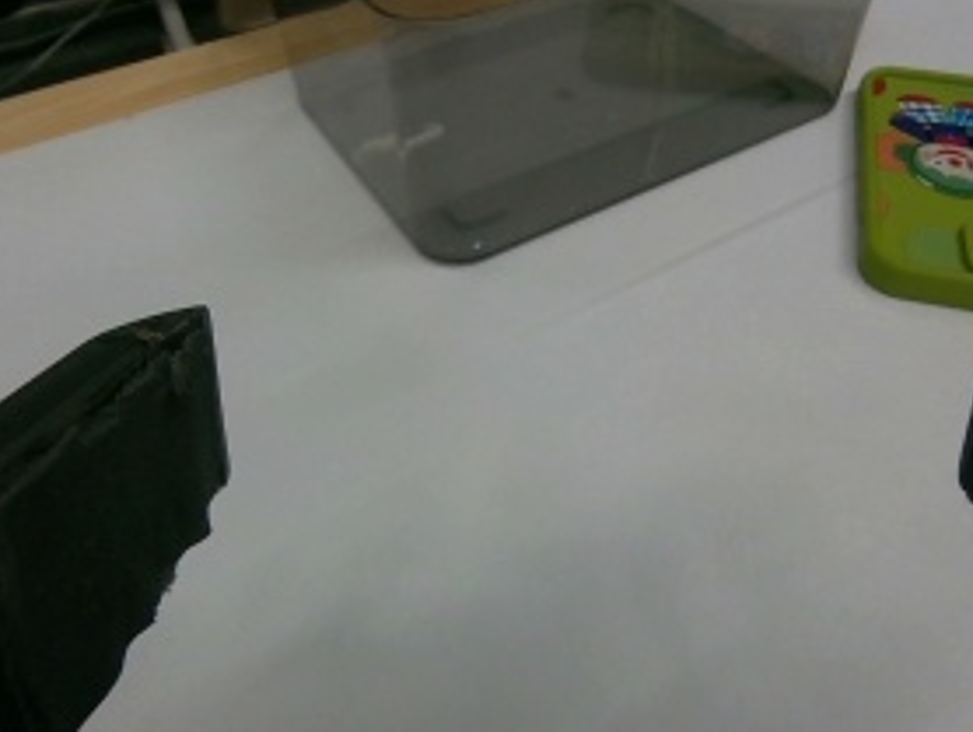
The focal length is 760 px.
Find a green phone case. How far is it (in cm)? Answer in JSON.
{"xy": [967, 225], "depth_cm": 28.5}
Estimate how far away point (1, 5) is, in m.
1.43
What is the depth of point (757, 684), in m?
0.19
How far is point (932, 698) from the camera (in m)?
0.18
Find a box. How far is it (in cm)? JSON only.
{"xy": [554, 43], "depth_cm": 24.7}
